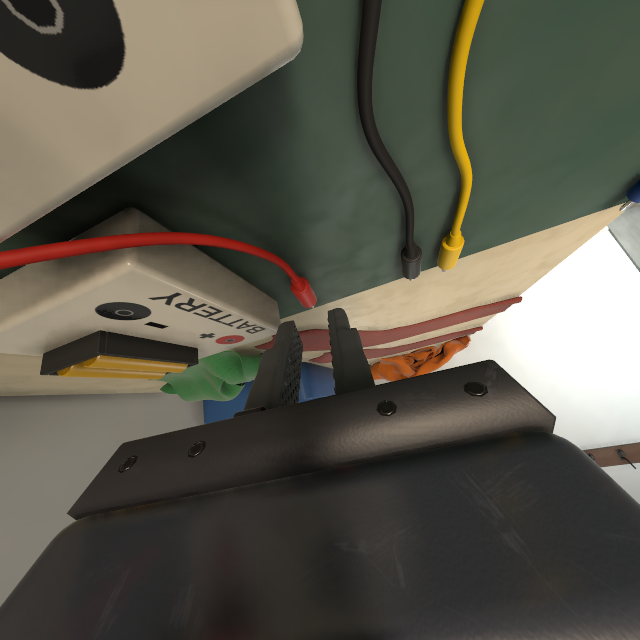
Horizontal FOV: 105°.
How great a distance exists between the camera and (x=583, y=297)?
173.1 centimetres

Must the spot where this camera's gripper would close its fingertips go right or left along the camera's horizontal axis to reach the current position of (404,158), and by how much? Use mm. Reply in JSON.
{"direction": "right", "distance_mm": 35}

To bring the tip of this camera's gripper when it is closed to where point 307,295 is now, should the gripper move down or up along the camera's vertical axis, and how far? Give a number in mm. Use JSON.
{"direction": "up", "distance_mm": 21}

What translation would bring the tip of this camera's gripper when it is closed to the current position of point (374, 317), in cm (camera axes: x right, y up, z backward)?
(7.1, 0.8, -14.4)

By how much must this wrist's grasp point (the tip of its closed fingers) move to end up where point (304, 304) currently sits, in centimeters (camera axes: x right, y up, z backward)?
(-0.7, 1.6, -1.3)

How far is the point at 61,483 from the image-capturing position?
304mm

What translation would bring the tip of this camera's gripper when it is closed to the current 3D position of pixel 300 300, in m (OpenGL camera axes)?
(-0.010, 0.018, -0.007)

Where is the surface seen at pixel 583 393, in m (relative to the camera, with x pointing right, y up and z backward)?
(1.737, -0.484, -1.604)

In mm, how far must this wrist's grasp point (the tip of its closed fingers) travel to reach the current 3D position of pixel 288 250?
52

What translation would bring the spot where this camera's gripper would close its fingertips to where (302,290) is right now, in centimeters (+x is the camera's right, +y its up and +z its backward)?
(-0.8, 2.4, 0.5)

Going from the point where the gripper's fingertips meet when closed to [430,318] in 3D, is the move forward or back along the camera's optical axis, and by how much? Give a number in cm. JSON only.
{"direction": "forward", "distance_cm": 21.0}

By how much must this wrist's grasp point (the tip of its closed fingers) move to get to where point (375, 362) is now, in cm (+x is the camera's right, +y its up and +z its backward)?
(17.1, -12.3, -57.9)

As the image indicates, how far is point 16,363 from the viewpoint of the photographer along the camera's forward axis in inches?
8.04

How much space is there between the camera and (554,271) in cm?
182.8

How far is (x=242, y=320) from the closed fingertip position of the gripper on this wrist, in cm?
4.5

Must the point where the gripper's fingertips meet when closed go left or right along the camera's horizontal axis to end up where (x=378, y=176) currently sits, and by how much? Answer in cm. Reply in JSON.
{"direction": "right", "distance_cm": 2.6}

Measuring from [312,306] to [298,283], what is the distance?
0.108 feet

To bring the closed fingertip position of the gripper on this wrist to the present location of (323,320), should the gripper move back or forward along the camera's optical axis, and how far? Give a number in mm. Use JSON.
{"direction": "forward", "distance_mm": 114}
